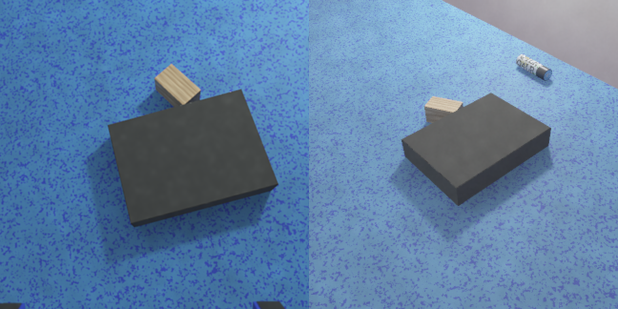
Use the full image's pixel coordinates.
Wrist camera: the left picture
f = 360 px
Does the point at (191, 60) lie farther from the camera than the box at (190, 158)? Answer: Yes
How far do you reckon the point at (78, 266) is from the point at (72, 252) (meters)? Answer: About 0.018m
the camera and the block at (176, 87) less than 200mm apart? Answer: No
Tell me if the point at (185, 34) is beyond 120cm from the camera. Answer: No
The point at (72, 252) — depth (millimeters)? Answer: About 398mm
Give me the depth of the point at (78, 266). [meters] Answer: About 0.393m
